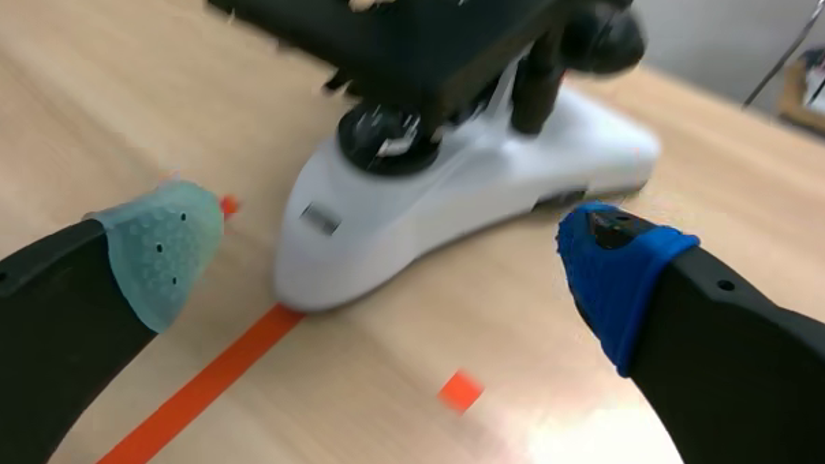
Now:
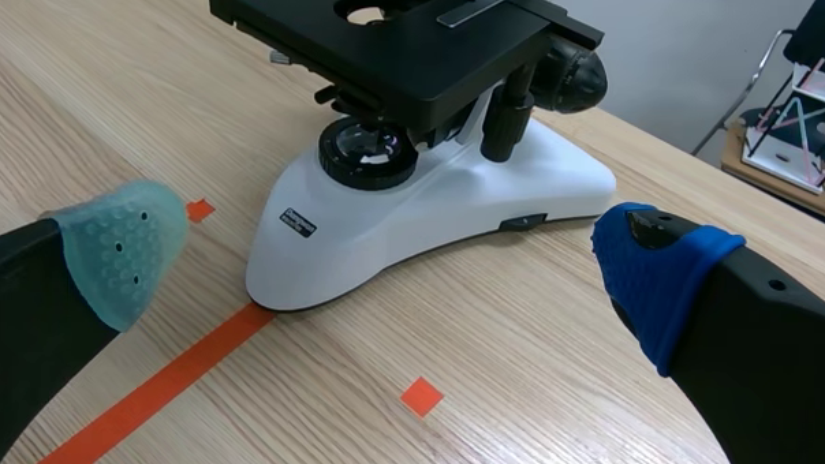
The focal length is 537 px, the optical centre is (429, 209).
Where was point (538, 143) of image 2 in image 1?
[573, 113]
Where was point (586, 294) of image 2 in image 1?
hidden
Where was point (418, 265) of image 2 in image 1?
[453, 252]
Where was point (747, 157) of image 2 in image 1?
[809, 102]
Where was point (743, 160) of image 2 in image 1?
[804, 106]
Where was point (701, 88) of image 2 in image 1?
[754, 30]
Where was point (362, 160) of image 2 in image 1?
[382, 148]
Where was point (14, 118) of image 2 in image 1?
[42, 127]
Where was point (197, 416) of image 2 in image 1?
[233, 423]
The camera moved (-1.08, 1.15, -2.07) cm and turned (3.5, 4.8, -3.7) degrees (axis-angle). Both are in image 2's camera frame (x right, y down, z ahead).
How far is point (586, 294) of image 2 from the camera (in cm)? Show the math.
Same point in image 1: hidden, so can't triangulate
Depth ~ 40.7 cm
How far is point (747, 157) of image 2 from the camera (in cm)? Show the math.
Same point in image 1: (809, 102)
Lens distortion: small
With the camera's turn undone = (809, 102) rotated by (-3.5, -4.8, 3.7) degrees = (747, 162)
Shift in y = 162 - 157 = 5 px, too small to triangulate
Depth ~ 109.5 cm
